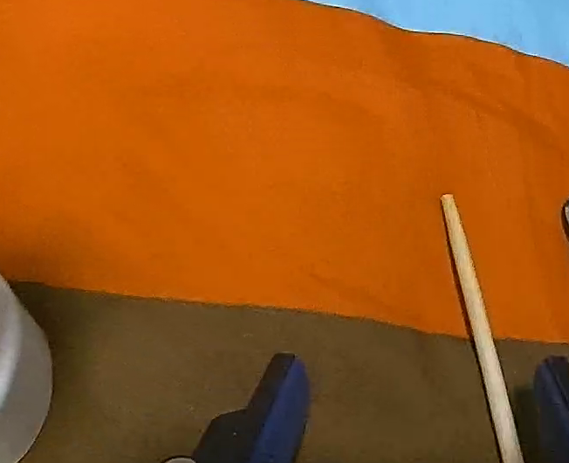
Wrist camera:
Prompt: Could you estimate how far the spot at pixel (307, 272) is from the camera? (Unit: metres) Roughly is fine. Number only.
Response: 0.15

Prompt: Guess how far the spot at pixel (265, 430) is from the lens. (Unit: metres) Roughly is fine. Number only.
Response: 0.09

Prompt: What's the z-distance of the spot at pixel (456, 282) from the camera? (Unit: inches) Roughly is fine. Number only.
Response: 6

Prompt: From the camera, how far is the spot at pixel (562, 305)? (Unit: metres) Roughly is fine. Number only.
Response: 0.15

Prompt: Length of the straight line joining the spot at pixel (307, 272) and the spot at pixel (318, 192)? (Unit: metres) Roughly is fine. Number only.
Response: 0.03

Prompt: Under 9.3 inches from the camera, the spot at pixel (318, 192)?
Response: Yes

